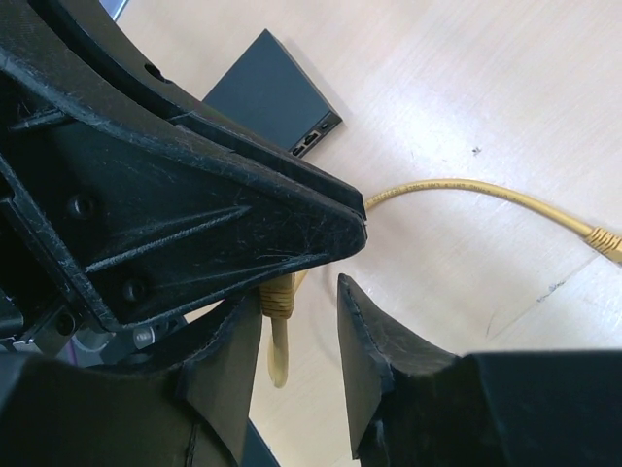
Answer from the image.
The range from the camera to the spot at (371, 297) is 29.5 cm.
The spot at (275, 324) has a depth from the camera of 14.6 cm.
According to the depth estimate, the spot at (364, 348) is 8.1 cm from the camera.
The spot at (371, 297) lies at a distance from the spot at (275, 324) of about 16.0 cm.
